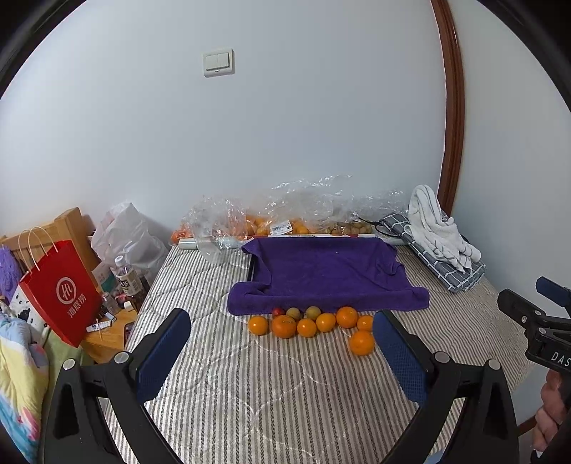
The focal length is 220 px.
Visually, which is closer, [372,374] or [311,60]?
[372,374]

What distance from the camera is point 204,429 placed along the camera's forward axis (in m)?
0.203

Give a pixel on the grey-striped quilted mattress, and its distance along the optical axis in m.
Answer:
[271, 393], 0.260 m

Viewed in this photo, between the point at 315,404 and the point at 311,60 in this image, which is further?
the point at 311,60

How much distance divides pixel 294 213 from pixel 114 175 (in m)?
0.638

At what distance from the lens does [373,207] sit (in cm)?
57.6

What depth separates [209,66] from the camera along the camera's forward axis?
43.8 centimetres

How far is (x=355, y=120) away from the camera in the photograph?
0.552m

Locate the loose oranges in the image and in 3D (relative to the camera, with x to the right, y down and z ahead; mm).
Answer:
(361, 343), at (120, 144, 295)

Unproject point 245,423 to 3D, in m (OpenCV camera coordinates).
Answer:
(-0.048, 0.231, 0.218)

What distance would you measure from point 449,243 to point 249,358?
0.528m

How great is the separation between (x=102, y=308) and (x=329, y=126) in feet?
3.110

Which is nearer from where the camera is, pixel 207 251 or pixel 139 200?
pixel 207 251

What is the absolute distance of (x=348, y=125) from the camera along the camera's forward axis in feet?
1.837

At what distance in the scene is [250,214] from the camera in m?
0.630

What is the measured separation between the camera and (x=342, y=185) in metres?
0.582

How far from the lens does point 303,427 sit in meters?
0.214

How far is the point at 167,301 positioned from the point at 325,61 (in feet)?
2.445

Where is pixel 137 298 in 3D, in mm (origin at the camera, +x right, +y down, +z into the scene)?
(-419, 147, 527)

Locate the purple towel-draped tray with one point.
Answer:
(328, 275)
